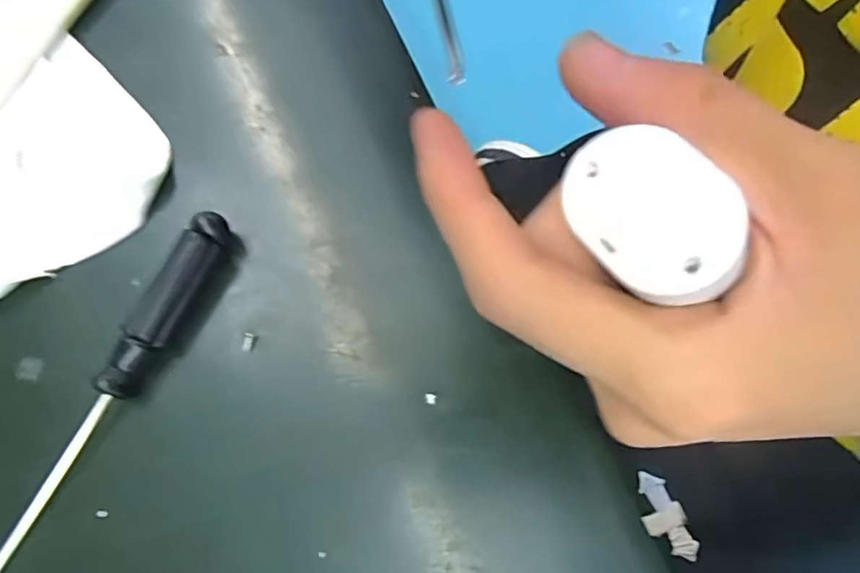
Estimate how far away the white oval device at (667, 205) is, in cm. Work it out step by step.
Opposite edges: (563, 215), (750, 215)
Actual span ~ 3.5 cm
Apparent span = 750 - 563 = 187 px
Focal length ~ 570 px
Depth = focal length * actual span / apparent span = 570 * 3.5 / 187 = 10.7 cm
